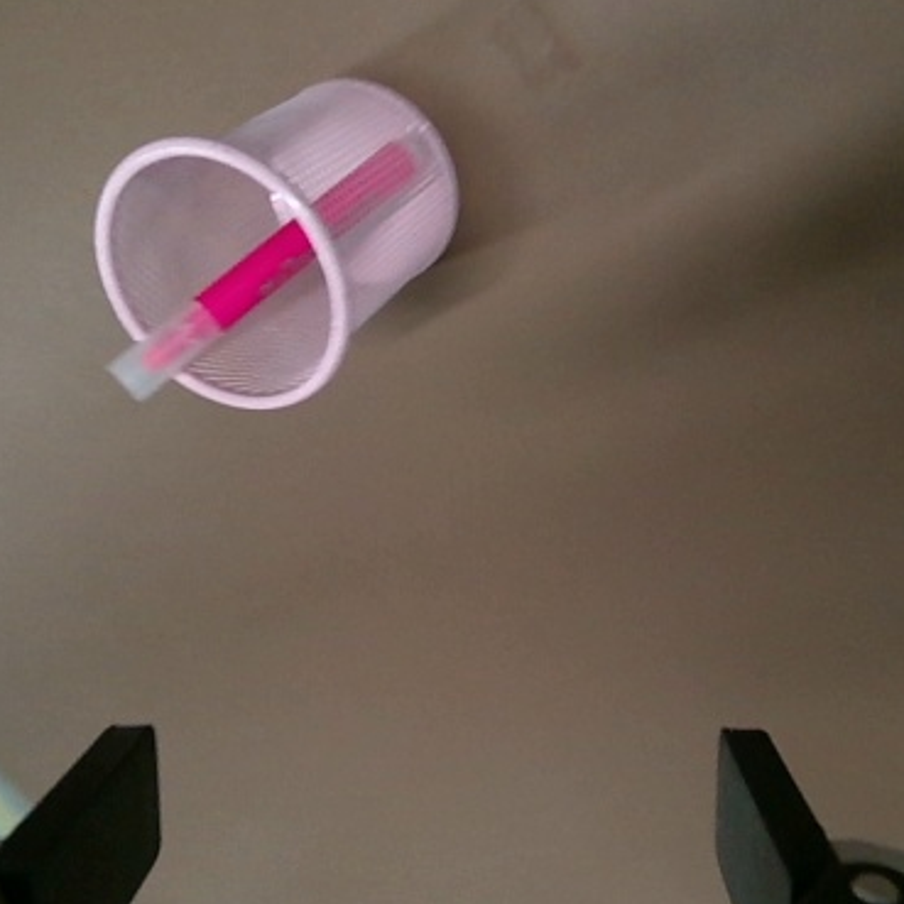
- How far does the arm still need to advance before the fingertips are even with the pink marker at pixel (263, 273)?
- 13.5 centimeters or so.
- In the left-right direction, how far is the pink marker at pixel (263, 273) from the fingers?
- Estimate: 6.3 centimeters to the left.
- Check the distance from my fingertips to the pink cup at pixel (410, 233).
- It's 17.9 centimeters.
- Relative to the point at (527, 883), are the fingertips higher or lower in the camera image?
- The fingertips are higher in the camera image.
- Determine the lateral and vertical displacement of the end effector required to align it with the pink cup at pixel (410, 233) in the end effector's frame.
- Move 1.9 centimeters to the left and 9.9 centimeters up.
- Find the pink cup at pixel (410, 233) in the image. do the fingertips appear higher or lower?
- In the image, the fingertips appear lower than the pink cup at pixel (410, 233).
